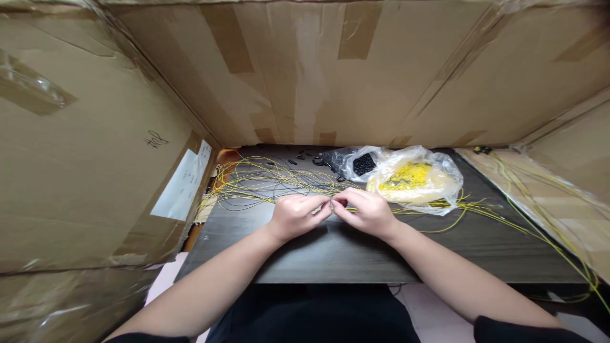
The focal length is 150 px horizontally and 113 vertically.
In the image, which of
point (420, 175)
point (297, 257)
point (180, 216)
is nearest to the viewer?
point (297, 257)

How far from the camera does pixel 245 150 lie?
0.557m

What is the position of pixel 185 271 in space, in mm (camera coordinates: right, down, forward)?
(-234, 251, 285)

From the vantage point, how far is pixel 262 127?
486 mm

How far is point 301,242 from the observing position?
12.25 inches

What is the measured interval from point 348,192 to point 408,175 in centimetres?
29.6

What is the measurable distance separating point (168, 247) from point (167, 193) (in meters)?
0.141

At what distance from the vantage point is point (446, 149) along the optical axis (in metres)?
0.541

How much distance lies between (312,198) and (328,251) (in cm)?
15.8

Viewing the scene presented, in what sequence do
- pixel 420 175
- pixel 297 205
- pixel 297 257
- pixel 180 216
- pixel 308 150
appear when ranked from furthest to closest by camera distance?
pixel 308 150, pixel 420 175, pixel 180 216, pixel 297 257, pixel 297 205

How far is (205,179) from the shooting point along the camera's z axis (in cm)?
43.8

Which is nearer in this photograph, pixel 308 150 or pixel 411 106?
pixel 411 106

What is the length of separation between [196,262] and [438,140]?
809 millimetres

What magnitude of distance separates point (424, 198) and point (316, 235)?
0.278 meters

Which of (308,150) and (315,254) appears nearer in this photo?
(315,254)

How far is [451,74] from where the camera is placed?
0.310 meters

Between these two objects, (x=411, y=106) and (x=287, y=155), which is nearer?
(x=411, y=106)

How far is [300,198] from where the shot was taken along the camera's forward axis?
258 millimetres

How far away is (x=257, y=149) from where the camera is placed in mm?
556

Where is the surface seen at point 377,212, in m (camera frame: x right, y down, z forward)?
(0.106, 0.083, 0.229)

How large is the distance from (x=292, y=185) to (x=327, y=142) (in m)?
0.246

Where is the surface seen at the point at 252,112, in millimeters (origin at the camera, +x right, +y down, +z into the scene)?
(-160, -223, 427)

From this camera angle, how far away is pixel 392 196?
37.1 centimetres
